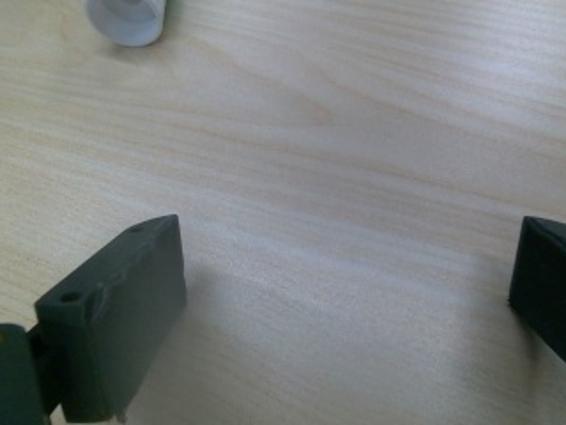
From where the picture was taken, the spot at pixel 39,261 is about 11.5 cm away.
Checking the spot at pixel 519,227 against the spot at pixel 335,128, the one with less depth is the spot at pixel 519,227.
The spot at pixel 183,140 and the spot at pixel 549,154 sit about 12.3 cm from each other.
The z-distance from the camera to the spot at pixel 186,262 is 11.3 cm.
The spot at pixel 186,262 lies at a distance from the spot at pixel 200,156 of about 3.7 cm.
